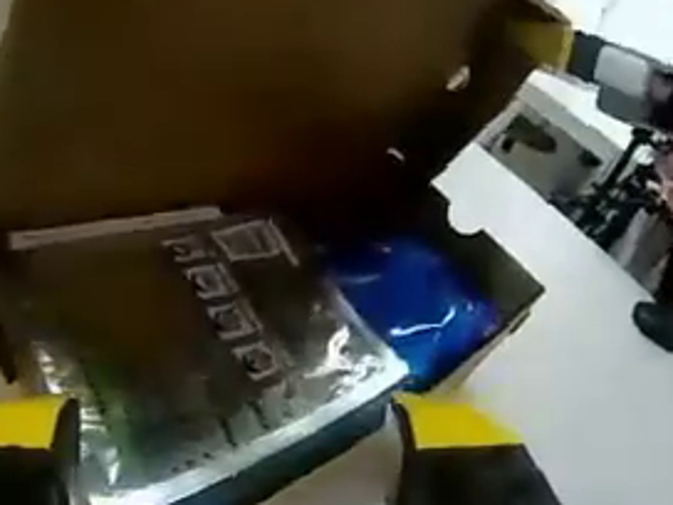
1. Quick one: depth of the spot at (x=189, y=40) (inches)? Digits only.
6.3
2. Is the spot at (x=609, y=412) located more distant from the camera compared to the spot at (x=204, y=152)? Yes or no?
yes
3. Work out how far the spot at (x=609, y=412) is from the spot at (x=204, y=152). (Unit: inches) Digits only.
16.5
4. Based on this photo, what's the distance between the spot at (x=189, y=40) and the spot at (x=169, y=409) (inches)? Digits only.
5.1
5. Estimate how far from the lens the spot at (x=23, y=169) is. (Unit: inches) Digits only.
6.5
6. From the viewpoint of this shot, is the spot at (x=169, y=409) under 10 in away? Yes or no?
yes
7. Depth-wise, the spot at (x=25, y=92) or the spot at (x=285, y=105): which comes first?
spot at (x=25, y=92)
